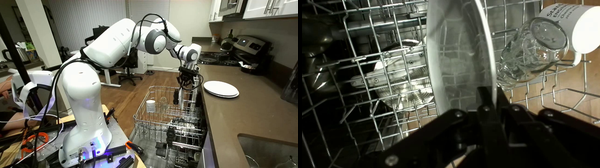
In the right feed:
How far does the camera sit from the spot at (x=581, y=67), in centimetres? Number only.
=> 117.0
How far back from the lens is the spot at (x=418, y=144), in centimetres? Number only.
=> 9.5
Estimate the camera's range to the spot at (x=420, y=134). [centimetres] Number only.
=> 10.2
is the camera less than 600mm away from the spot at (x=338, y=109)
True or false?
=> true
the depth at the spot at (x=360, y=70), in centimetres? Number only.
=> 36.8
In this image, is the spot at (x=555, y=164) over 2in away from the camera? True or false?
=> true
